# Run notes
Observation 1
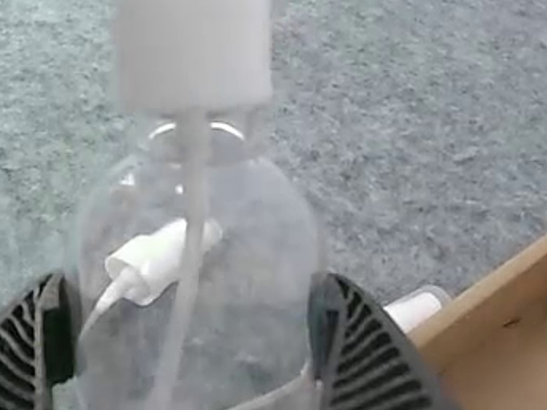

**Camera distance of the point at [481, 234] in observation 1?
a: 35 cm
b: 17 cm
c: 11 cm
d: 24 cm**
a

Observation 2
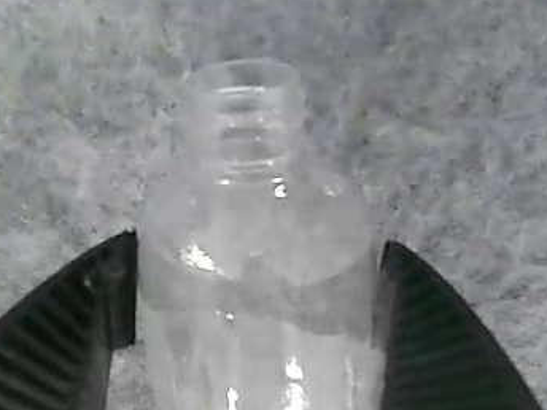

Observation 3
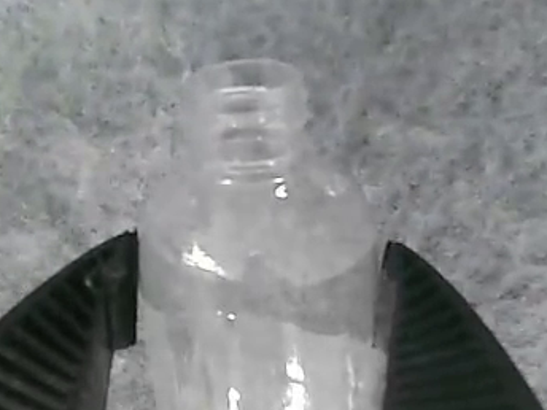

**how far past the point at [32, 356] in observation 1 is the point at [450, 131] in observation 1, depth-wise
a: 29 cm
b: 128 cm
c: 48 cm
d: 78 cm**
a

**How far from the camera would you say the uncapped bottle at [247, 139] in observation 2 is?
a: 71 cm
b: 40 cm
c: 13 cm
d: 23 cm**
c

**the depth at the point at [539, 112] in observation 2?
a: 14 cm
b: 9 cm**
a

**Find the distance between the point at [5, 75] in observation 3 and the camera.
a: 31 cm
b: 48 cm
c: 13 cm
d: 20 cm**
c

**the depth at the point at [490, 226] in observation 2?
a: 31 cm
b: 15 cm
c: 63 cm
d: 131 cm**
b

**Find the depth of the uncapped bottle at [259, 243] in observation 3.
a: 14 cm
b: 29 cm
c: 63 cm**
a

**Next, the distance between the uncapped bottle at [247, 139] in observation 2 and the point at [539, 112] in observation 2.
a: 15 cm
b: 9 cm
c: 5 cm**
c

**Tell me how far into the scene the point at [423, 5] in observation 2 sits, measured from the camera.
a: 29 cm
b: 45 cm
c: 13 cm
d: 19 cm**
c

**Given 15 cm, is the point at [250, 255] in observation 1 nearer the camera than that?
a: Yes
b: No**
a

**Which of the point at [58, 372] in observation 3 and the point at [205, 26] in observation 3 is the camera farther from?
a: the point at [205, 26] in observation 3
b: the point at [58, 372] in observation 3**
a

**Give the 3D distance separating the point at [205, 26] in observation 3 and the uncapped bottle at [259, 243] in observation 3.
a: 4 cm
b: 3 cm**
a

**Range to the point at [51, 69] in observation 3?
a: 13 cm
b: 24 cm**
a

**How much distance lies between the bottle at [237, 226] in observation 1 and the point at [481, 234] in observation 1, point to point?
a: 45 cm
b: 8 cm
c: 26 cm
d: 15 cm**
c

